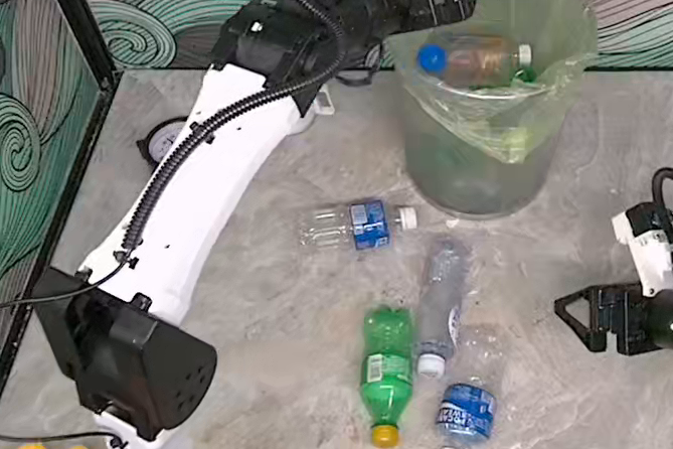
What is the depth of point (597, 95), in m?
1.22
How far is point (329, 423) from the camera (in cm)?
86.4
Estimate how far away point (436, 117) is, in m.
0.88
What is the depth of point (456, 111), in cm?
84.3
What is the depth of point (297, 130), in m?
1.15
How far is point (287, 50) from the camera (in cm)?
53.3
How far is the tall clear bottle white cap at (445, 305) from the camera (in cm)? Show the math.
True size ≈ 18.9 cm
Endpoints: (436, 375), (454, 235)
Size in pixels = √((454 - 436)² + (375 - 235)²) = 141 px
Focal length ≈ 730 px
Distance = focal length · true size / size in pixels = 730 · 18.9 / 141 = 97.9 cm
